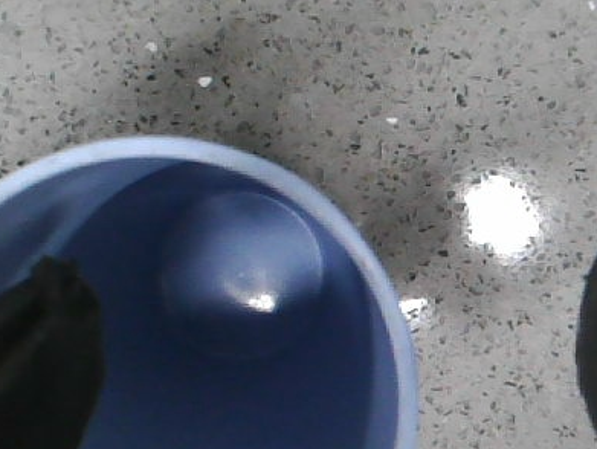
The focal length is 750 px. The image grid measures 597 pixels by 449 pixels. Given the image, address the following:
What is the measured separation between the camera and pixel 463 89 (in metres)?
0.21

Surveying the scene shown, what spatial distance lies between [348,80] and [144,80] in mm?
58

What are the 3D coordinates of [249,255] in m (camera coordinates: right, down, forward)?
(-0.014, 0.009, 0.216)

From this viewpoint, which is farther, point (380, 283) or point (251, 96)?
point (251, 96)

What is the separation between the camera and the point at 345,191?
0.21 m

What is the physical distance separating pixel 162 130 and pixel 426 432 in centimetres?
11.5

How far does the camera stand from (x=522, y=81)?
0.21m

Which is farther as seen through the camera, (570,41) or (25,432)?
(570,41)

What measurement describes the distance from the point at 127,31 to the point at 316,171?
0.220 ft

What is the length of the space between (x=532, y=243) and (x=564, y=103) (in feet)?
0.14

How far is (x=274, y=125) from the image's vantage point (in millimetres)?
214

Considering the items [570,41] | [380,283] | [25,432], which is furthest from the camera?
[570,41]

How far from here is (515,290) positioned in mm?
214

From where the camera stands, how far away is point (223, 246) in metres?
0.22

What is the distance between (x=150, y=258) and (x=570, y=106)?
12.6 centimetres

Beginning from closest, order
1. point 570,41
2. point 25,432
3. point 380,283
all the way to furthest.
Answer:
point 25,432 < point 380,283 < point 570,41

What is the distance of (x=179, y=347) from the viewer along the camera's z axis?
0.682 ft

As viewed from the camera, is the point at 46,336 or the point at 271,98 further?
the point at 271,98

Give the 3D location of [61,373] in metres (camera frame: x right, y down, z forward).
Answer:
(-0.028, 0.018, 0.096)

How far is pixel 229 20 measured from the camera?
212 mm

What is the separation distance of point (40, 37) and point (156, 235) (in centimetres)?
6.6

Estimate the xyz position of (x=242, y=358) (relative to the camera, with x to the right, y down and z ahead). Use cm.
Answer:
(-1.6, 3.7, 21.7)

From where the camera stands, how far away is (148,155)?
4.45 inches
